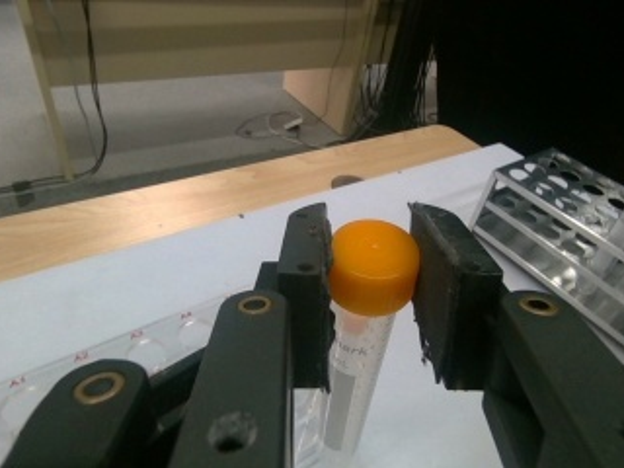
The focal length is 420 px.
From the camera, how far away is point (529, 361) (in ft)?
0.199

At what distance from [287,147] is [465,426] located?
170.8 cm

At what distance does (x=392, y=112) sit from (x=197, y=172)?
771 millimetres

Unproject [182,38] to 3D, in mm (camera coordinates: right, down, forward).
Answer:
(-417, -632, 1373)

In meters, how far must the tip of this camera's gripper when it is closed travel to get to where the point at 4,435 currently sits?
0.229

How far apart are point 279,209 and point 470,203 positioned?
0.689 feet

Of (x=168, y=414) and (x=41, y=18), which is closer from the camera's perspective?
(x=168, y=414)

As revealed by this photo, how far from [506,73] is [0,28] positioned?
282.9 centimetres

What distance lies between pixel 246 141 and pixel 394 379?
1.707 m

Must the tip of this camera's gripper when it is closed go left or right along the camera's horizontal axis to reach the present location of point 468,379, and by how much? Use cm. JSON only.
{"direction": "right", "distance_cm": 1.8}

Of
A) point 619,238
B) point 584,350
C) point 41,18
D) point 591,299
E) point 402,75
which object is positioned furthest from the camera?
point 402,75

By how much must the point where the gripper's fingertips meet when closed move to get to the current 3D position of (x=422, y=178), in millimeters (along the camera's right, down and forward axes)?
(113, -66, 371)

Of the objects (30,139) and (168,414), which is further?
(30,139)

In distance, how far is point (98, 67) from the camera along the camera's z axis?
130.8 centimetres

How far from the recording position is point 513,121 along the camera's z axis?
1.232 metres

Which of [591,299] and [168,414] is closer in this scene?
[168,414]

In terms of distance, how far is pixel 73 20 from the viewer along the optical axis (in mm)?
1183

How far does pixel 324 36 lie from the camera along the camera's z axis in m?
1.600

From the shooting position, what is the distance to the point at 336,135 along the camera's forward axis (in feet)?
6.527

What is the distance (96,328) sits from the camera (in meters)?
0.283

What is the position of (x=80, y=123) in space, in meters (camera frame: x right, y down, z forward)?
(-0.959, -0.459, 1.781)

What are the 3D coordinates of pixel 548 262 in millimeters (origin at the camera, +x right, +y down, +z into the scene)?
(209, 25, 366)

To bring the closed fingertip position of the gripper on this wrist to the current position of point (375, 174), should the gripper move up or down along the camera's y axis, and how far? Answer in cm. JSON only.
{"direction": "up", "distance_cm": 7.5}

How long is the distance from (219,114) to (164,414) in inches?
83.29

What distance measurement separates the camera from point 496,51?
1.221m

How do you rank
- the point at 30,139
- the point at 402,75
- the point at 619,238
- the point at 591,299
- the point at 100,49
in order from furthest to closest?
the point at 30,139, the point at 402,75, the point at 100,49, the point at 591,299, the point at 619,238

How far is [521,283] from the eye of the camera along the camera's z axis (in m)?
0.368
